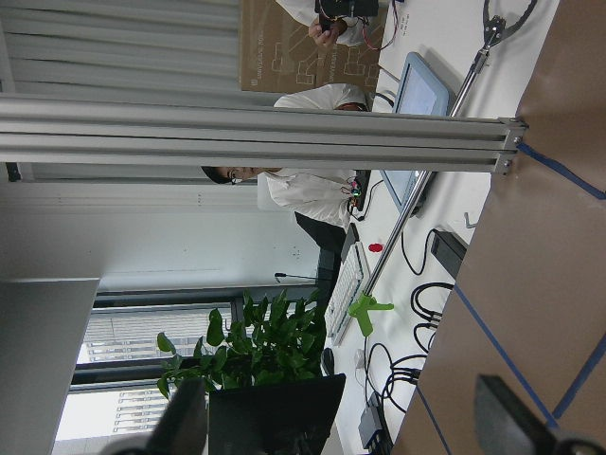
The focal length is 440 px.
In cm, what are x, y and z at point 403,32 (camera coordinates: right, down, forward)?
(22.1, -44.5, 101.2)

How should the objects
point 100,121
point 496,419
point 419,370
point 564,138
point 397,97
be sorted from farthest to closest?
point 397,97, point 419,370, point 564,138, point 100,121, point 496,419

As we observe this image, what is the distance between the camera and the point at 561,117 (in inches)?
18.75

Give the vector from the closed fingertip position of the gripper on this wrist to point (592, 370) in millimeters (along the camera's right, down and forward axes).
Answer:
(278, 88, 284)

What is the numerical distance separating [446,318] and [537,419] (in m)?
0.625

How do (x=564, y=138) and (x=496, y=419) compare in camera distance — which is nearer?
(x=496, y=419)

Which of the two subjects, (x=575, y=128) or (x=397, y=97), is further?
(x=397, y=97)

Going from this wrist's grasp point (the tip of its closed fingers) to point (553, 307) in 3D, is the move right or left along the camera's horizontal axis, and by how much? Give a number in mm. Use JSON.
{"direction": "right", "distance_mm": 265}

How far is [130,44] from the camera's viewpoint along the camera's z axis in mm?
2926

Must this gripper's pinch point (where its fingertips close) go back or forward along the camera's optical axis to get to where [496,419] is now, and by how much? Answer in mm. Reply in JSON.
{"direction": "back", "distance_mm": 32}

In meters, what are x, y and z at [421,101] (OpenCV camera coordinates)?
(0.225, -0.244, 0.869)

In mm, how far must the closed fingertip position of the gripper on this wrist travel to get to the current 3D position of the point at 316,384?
893

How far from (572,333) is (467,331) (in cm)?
19.8

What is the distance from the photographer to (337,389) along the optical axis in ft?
3.373

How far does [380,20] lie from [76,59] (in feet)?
8.287

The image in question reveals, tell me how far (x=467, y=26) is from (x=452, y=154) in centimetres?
38.2

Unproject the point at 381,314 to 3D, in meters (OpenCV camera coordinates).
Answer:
(0.193, 0.237, 1.164)

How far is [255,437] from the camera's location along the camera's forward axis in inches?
42.18

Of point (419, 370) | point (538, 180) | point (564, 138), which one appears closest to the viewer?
point (564, 138)

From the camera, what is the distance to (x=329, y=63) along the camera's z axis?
9.052ft

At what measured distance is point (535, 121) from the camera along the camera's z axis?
1.675ft

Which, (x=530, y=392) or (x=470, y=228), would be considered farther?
(x=470, y=228)

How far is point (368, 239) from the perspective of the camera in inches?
48.69

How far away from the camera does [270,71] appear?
2.723m

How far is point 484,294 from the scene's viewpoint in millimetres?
614

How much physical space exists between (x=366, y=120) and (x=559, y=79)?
21.4 centimetres

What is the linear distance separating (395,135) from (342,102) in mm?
949
